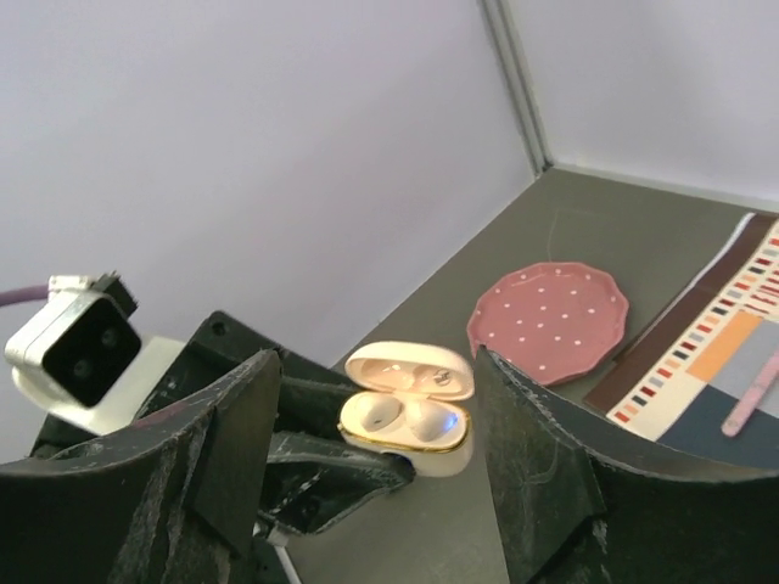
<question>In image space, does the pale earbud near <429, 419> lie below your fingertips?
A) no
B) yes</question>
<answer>B) yes</answer>
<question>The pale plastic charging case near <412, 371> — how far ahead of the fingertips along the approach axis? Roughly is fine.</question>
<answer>2cm</answer>
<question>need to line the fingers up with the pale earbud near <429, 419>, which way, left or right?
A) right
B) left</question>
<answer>A) right</answer>
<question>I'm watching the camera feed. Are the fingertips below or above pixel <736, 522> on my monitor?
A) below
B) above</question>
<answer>B) above</answer>
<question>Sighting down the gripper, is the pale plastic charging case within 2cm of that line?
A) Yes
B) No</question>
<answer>B) No</answer>
